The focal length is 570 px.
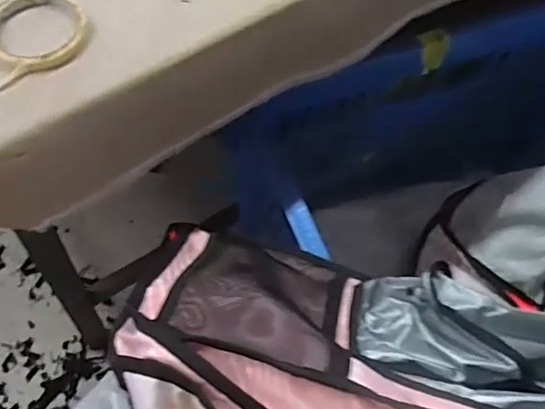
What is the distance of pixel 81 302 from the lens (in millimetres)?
905

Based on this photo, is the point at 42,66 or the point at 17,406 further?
the point at 17,406

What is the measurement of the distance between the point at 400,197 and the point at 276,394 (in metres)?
0.659

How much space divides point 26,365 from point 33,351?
29 millimetres

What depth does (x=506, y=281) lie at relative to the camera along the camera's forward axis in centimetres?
86.5

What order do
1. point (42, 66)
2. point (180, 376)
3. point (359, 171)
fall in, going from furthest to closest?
1. point (359, 171)
2. point (42, 66)
3. point (180, 376)

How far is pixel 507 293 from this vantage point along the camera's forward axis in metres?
0.872

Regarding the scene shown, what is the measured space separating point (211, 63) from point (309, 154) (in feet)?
1.122

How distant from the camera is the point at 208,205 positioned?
4.066 feet

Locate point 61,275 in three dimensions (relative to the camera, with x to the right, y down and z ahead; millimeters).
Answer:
(-320, 108, 821)

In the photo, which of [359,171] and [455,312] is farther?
[359,171]

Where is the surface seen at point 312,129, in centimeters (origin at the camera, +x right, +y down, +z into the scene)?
(5.8, -11.3, 88.2)

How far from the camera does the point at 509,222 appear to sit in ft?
2.940

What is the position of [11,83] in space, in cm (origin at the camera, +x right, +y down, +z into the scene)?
(-23.0, -10.7, 47.9)

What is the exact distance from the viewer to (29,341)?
107.3 centimetres

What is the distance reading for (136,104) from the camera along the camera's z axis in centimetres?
56.3

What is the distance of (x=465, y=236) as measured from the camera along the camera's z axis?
0.908 m

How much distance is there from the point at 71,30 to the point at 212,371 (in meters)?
0.340

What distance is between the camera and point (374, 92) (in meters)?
0.917

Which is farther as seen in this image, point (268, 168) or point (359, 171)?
point (359, 171)

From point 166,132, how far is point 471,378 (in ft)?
1.256

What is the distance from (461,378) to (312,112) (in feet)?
1.618

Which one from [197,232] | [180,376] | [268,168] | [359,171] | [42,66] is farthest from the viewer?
[359,171]
